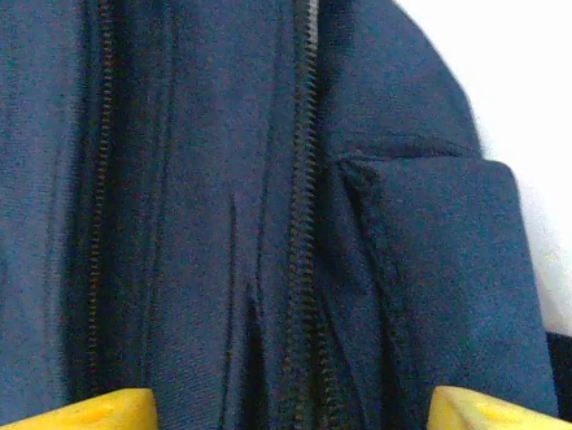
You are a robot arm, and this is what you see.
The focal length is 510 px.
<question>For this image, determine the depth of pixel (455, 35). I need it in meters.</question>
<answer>0.137</answer>
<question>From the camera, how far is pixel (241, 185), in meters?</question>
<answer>0.119</answer>
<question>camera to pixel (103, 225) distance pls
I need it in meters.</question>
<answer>0.136</answer>
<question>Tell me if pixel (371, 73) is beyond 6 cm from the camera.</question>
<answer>yes</answer>
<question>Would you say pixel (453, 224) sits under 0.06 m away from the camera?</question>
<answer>no</answer>
